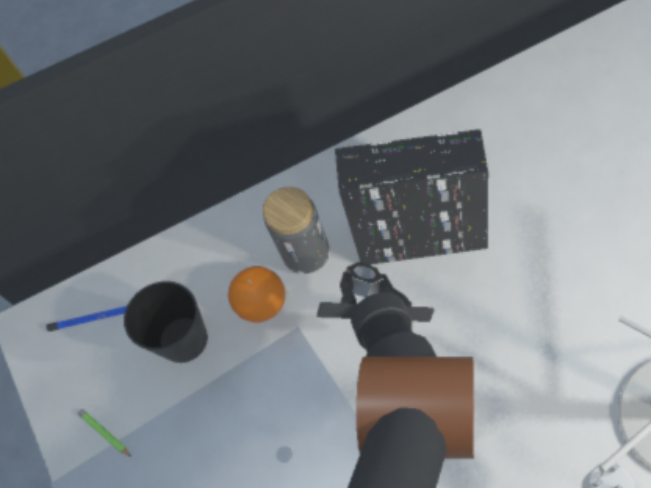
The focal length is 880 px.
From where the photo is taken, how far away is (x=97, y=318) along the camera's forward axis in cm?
116.0

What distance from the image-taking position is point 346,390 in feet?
3.51

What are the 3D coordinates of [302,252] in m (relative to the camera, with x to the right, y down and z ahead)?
(-0.027, 0.011, 1.087)

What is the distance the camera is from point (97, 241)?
52.41 inches

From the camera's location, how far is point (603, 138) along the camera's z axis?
3.825 ft

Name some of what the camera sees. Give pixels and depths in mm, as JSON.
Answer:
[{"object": "box", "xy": [415, 196], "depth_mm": 987}, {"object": "nut", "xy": [365, 279], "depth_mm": 998}, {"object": "pencil", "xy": [85, 319], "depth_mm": 1160}, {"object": "jar", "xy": [296, 230], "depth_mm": 1043}]

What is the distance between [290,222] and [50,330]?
35.6 centimetres

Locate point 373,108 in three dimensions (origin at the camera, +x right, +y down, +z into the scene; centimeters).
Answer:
(7.5, -20.9, 137.0)

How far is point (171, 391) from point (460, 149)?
18.29 inches

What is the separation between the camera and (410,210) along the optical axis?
1.02 meters

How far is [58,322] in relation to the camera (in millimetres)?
1163

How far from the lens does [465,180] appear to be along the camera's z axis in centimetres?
96.4

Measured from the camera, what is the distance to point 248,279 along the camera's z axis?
1086 mm
